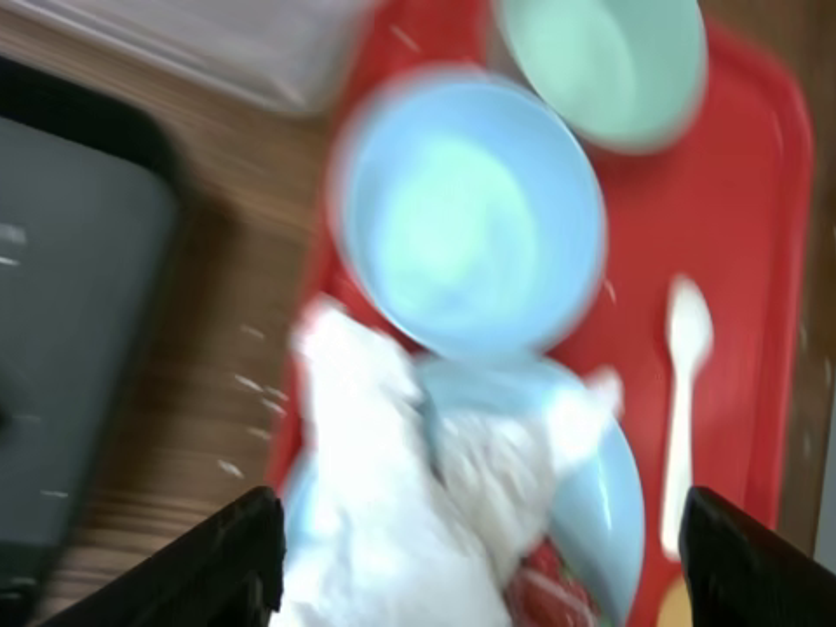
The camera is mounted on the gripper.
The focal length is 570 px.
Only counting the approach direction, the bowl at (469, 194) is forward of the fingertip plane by 20.6 cm.
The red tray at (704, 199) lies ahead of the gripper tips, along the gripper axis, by 27.5 cm.
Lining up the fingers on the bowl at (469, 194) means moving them 0.8 cm to the left and 0.3 cm up.
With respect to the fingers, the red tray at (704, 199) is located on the right.
